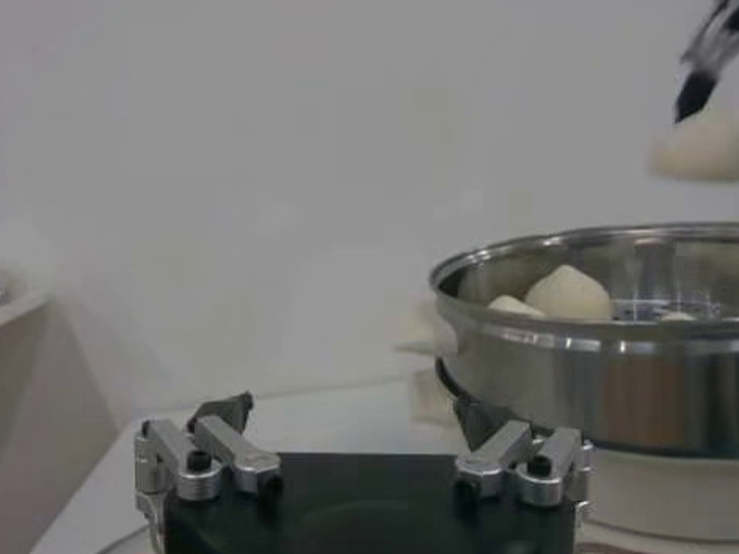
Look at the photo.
How far away does point (469,63) sit from the point where this was shot in mm? A rough figure will do.
674
farther from camera: point (650,438) than point (408,47)? Yes or no?
No
I'd like the distance from the camera to point (19,430). Use mm. A rough figure will do.
731
Which is at less depth: point (651,214) or point (706,532)?
point (706,532)
How far is point (469,63) away from point (408,47) in mm? A rough figure will do.
82
More than 1000 mm between the camera and point (471,135)? Yes or no?
No
